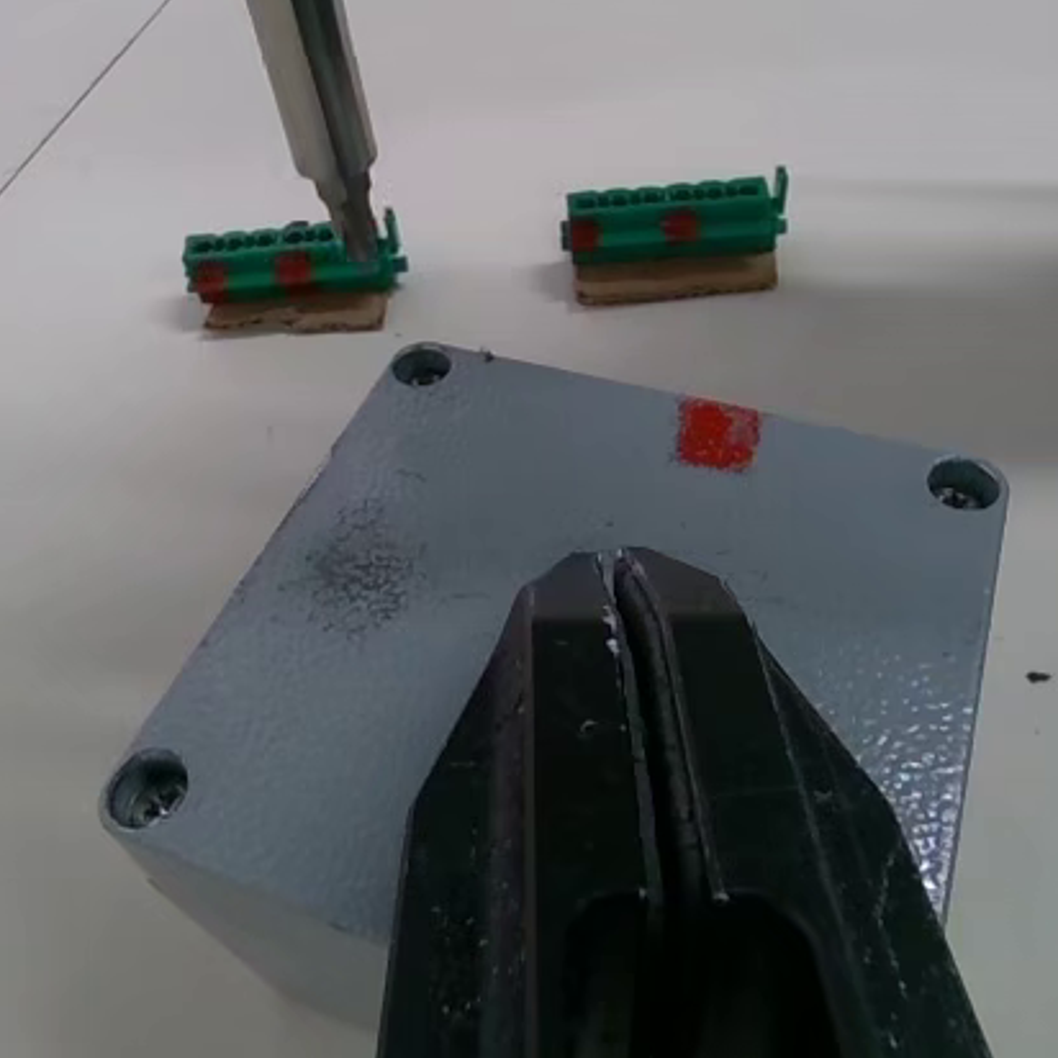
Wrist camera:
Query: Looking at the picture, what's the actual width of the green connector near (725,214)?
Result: Something like 1.5 centimeters.
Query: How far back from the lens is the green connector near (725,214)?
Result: About 21.6 centimeters.
